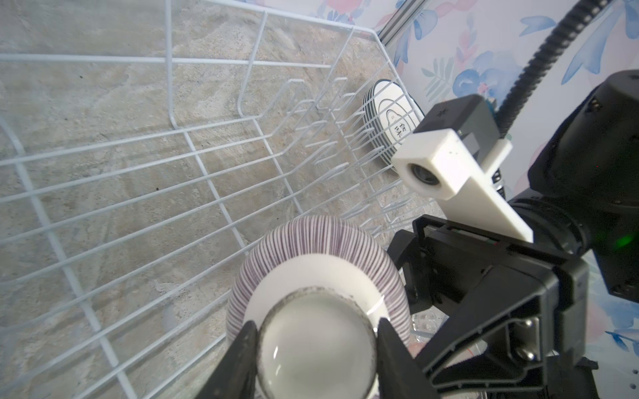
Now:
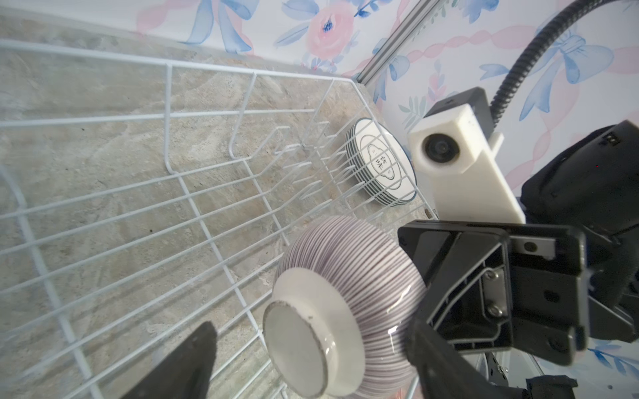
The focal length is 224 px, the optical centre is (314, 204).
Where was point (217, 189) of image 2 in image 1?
[225, 148]
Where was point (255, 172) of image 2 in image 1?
[265, 133]
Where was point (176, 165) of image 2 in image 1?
[181, 121]
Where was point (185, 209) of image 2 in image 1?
[192, 168]
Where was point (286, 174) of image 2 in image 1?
[297, 136]
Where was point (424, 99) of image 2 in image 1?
[451, 61]
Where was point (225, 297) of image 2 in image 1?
[234, 260]
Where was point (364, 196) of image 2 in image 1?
[381, 164]
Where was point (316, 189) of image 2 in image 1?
[329, 155]
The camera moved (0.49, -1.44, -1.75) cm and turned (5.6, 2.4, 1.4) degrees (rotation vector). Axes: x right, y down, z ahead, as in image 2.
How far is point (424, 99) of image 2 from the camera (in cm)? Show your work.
Same point in image 1: (451, 61)
Lens distortion: small, but non-square pixels can throw off triangulation
Depth by eye ≈ 65.0 cm
